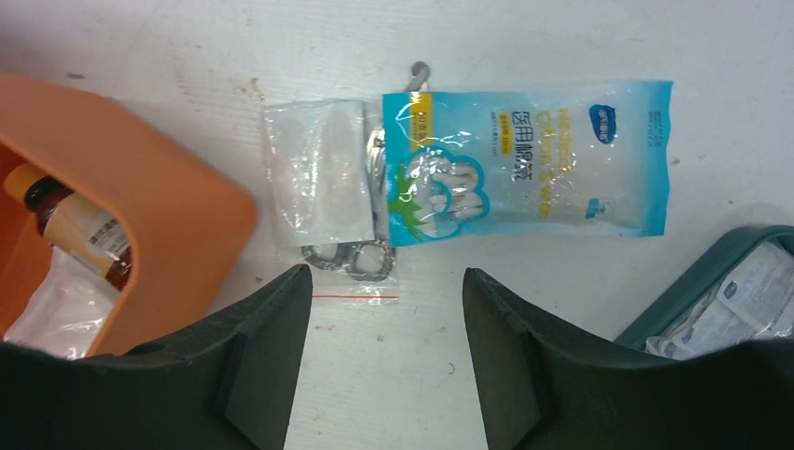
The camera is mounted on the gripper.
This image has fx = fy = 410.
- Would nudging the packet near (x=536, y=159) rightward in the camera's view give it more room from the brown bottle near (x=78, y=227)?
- Yes
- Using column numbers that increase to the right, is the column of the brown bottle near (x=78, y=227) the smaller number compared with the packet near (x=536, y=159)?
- Yes
